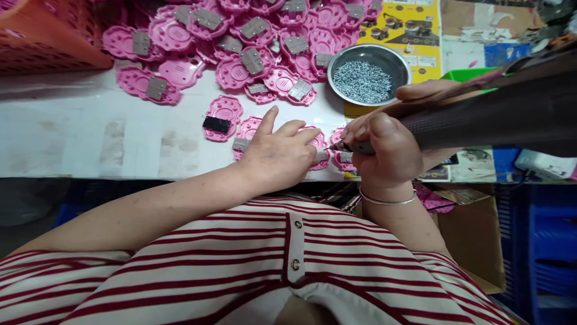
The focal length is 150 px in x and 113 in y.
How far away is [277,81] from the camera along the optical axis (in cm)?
23.5

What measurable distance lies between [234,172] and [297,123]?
105 mm

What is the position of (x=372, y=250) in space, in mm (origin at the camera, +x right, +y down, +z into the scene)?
(86, 126, 157)

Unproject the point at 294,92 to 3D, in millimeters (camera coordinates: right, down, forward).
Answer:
(4, -147, 231)

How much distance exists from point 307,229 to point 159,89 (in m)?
0.334

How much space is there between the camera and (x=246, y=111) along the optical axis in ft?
0.787

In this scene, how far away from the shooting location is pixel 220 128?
0.228m

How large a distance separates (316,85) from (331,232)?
297mm

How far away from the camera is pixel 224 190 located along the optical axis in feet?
0.485

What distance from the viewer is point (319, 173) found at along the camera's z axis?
240 mm

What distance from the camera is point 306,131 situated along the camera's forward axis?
0.181 m

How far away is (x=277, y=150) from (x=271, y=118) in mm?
55

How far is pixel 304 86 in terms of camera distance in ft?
0.763

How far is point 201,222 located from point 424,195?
62.1cm

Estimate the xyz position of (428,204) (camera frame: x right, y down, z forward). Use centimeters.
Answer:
(44.2, 17.8, 47.3)

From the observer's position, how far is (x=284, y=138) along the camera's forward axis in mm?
164

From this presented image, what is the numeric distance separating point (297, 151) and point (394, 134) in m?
0.091

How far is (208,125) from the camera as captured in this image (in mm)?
226
